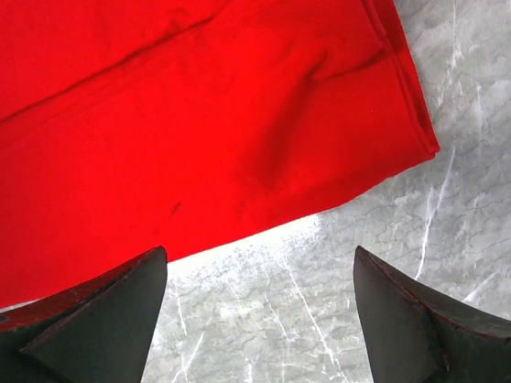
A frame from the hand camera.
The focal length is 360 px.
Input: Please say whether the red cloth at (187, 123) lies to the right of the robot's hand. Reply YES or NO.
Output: NO.
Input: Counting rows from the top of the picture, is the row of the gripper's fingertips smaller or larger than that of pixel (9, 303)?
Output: Smaller.
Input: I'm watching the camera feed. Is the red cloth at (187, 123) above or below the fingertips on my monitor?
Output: Above.
